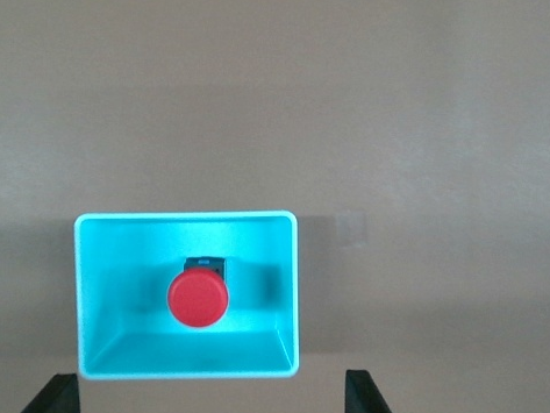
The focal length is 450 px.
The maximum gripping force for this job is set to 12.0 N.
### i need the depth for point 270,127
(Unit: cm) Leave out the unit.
36.1

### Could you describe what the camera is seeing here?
The view looks down on a plain brownish-grey surface with a bright blue rectangular container on it. Inside the container is a round red object with a dark part behind it. Two dark gripper tips show at the bottom edge.

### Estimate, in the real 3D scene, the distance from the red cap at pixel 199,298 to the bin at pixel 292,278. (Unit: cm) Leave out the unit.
6.1

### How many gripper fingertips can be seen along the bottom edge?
Two

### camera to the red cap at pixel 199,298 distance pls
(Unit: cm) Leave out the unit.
27.9

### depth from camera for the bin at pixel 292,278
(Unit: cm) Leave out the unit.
29.4

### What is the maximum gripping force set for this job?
The maximum gripping force is set to 12.0 N.

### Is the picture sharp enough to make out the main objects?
Yes, reasonably clear

